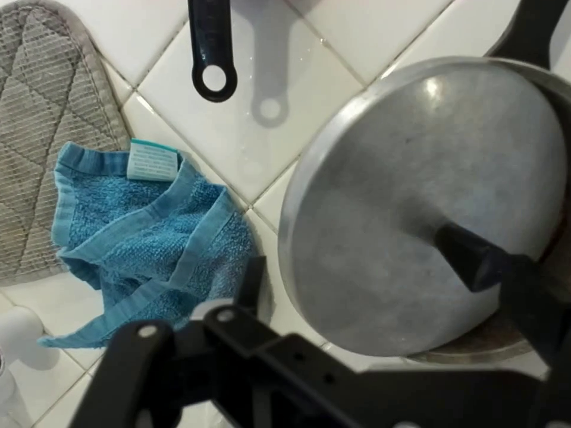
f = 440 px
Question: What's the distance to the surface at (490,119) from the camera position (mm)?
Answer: 186

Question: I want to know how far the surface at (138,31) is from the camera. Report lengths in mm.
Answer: 292

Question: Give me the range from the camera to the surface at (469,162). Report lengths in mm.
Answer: 191

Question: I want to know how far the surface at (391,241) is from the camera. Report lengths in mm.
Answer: 200

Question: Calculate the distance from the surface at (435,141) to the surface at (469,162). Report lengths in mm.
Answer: 21

